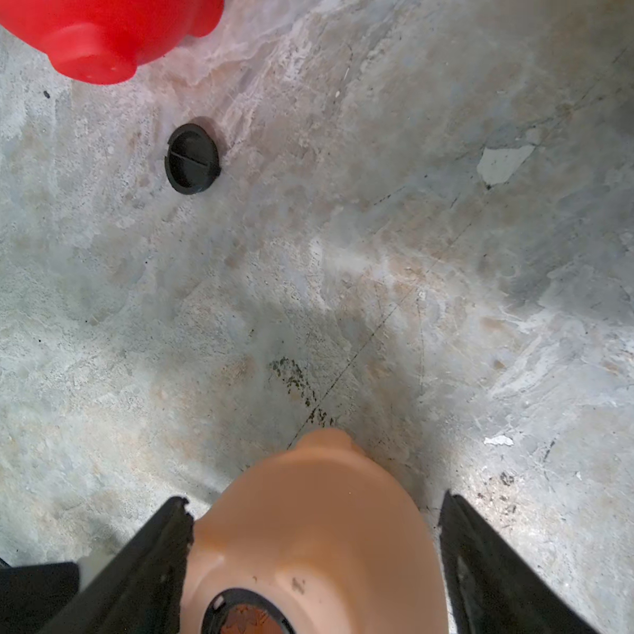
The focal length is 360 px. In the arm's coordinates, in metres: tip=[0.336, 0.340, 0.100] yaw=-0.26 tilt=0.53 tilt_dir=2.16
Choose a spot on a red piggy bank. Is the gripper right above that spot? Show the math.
Red piggy bank: at (98, 38)
Where the gripper would land: (383, 398)
Gap right in the picture ~ -0.107 m
Gap up in the picture ~ 0.147 m
Picture right, in the arm's axes = (cos(yaw), sin(yaw)) = (cos(-0.26), sin(-0.26)) = (0.966, -0.257)
Picture up, in the arm's axes = (-sin(yaw), cos(yaw)) = (0.257, 0.966)
Move = gap right * picture right + gap up * picture up = -0.107 * (0.966, -0.257) + 0.147 * (0.257, 0.966) = (-0.066, 0.170) m
Target = tip + move = (0.336, 0.340) + (-0.066, 0.170) = (0.270, 0.510) m
Length of the move = sqrt((-0.066)**2 + 0.170**2) = 0.182 m
Lined up (within 0.02 m)? 0.182 >= 0.02, so no
